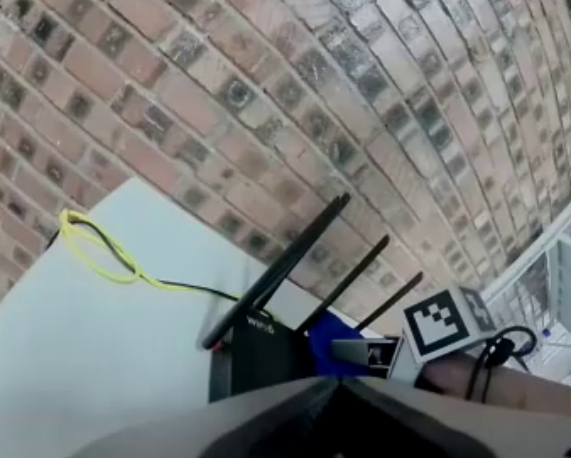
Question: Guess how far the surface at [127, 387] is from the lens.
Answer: 18.4 centimeters

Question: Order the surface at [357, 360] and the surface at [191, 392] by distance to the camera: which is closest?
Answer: the surface at [191, 392]

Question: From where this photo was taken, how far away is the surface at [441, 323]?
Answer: 20.0 centimeters

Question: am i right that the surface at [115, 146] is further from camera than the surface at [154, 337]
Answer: yes

